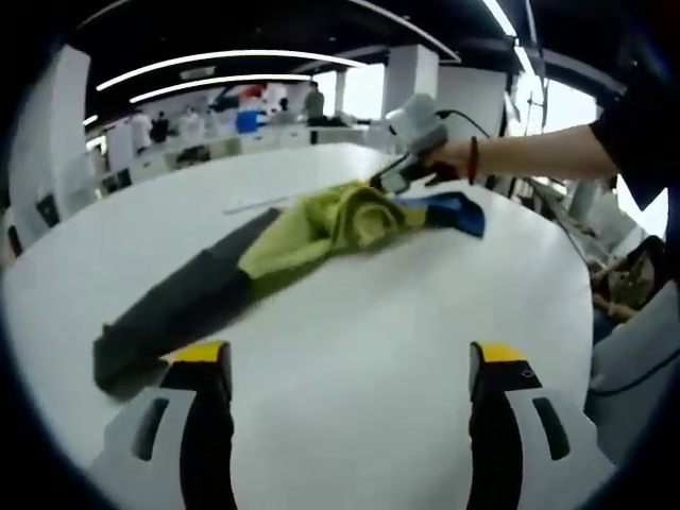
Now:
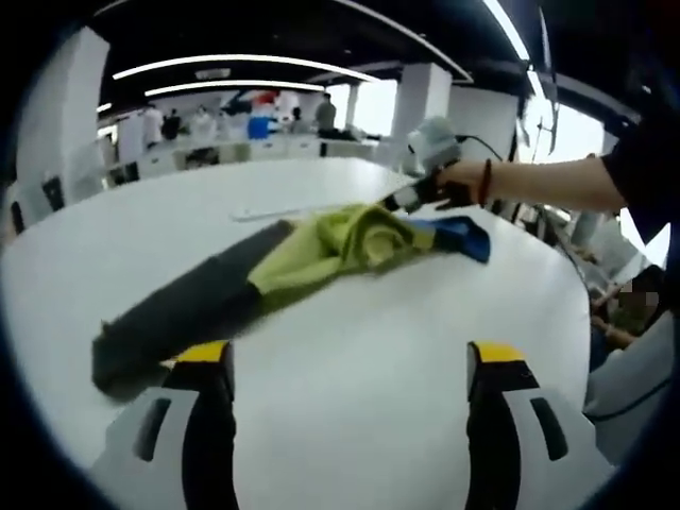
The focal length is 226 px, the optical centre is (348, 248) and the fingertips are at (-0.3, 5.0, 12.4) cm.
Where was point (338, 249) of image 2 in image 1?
[329, 230]
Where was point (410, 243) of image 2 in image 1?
[402, 222]
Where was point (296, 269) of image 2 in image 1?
[287, 252]
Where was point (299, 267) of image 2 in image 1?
[289, 250]
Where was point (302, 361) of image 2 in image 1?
[296, 345]
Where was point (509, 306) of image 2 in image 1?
[506, 281]
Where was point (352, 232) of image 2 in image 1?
[341, 212]
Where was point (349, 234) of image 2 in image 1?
[338, 214]
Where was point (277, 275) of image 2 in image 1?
[268, 259]
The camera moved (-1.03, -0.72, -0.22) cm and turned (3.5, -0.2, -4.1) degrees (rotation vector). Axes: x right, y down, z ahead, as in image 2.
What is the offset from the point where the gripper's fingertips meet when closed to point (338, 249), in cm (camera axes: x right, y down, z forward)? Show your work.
Match in image 1: (329, 230)
Lens distortion: small
Without the rotation = (329, 230) rotated by (-3.5, 0.2, 4.1) degrees = (331, 243)
Disparity in x = 331 - 338 = -7 px, too small to triangulate
Depth ≈ 28.8 cm
Right of the camera = (x - centre x) · depth / focal length = (338 - 348) · 28.8 / 226 = -1.3 cm
Down from the camera = (y - centre y) · depth / focal length = (249 - 248) · 28.8 / 226 = 0.1 cm
From the fingertips = (right, down, depth) - fingertips = (-1.3, 0.1, 28.8) - (-0.3, 5.0, 12.4) = (-1.0, -4.9, 16.4) cm
Between the fingers? no
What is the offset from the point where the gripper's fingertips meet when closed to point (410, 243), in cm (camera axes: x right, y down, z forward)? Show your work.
Match in image 1: (402, 222)
Lens distortion: small
Without the rotation = (402, 222) rotated by (-3.5, 0.2, 4.1) degrees = (404, 240)
Disparity in x = 404 - 410 = -6 px, too small to triangulate
Depth ≈ 34.2 cm
Right of the camera ≈ 9.7 cm
Down from the camera ≈ -0.8 cm
From the fingertips = (right, down, depth) - fingertips = (9.7, -0.8, 34.2) - (-0.3, 5.0, 12.4) = (10.0, -5.8, 21.8) cm
Between the fingers? no
